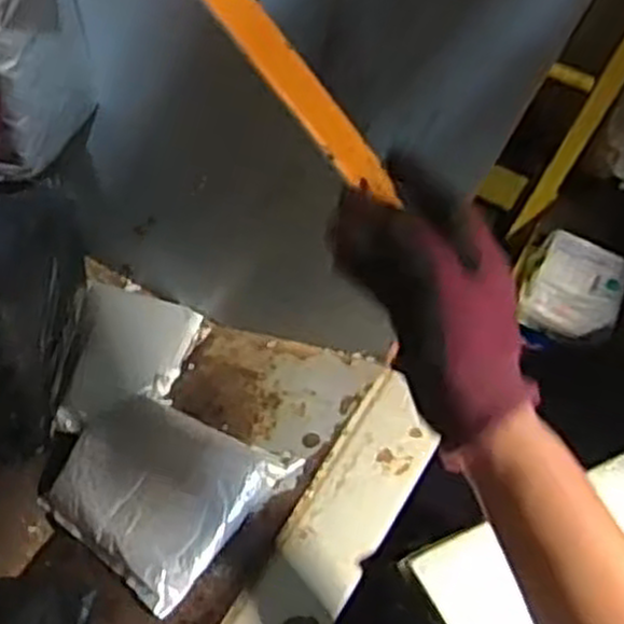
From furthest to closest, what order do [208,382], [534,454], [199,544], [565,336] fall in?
[565,336] → [208,382] → [199,544] → [534,454]

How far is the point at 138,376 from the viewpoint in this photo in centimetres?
76.3

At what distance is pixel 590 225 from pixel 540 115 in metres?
0.298

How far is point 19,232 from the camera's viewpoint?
62.4 centimetres

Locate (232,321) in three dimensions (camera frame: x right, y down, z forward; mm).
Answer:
(-79, 11, 820)

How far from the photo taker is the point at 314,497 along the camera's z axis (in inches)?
25.90

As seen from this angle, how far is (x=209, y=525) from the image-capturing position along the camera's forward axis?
0.621m

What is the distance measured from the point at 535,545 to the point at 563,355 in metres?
1.472

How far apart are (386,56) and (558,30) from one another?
0.263 m

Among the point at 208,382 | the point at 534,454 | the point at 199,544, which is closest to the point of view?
the point at 534,454

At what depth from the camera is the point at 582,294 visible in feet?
5.979

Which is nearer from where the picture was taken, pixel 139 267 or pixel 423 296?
pixel 423 296

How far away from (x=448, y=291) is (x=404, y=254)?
0.120 feet

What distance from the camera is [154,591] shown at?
600 mm

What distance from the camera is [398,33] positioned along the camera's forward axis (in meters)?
1.524

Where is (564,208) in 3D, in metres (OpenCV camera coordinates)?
(0.515, -0.203, 2.004)

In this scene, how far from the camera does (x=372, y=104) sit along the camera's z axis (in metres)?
1.588

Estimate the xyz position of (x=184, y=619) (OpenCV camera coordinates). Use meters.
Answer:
(-0.091, 0.226, 0.586)

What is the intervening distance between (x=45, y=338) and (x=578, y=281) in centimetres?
138.6

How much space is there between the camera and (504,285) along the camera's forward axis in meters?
0.467

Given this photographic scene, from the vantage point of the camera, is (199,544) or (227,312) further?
(227,312)

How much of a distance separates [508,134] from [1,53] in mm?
1139

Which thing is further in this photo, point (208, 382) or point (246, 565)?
point (208, 382)
